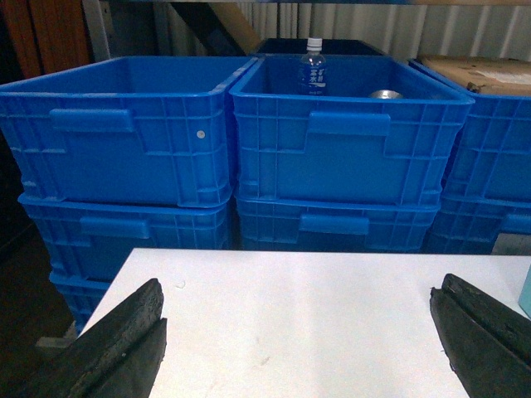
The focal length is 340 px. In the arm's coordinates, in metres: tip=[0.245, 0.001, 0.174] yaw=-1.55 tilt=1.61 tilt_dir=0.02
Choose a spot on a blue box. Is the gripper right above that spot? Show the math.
Blue box: pixel (343, 147)
Spot straight below the gripper: below the picture
Offset right in the picture ≈ 0.089 m
Offset up in the picture ≈ 0.364 m
Picture right, in the arm's axes = (cos(yaw), sin(yaw)) = (cos(-1.55), sin(-1.55)) = (0.021, -1.000)
Picture up, in the arm's axes = (-sin(yaw), cos(yaw)) = (1.000, 0.021)
Move = offset right · picture right + offset up · picture up = 0.089 · (0.021, -1.000) + 0.364 · (1.000, 0.021) = (0.366, -0.081) m
Goal = tip + move = (0.245, 0.001) + (0.366, -0.081) = (0.611, -0.080) m
Length of the move = √(0.366² + (-0.081)²) = 0.375 m
Lined up (within 0.02 m)? 0.375 ≥ 0.02, so no
